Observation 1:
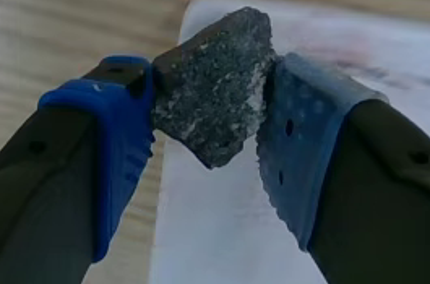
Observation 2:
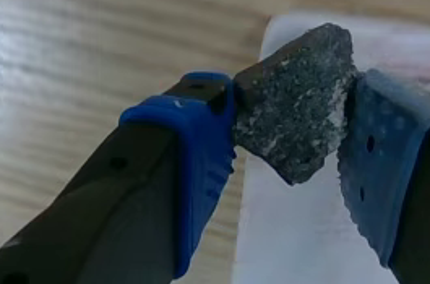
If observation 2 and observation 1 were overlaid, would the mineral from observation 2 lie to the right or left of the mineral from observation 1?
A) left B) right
B) right
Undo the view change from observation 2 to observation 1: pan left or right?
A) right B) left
B) left
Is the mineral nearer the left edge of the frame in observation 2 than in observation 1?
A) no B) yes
A) no
